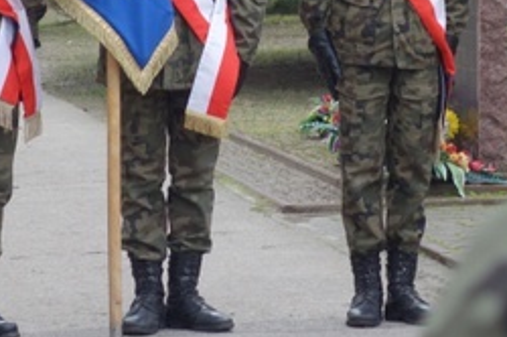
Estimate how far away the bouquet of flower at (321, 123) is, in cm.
1332.8
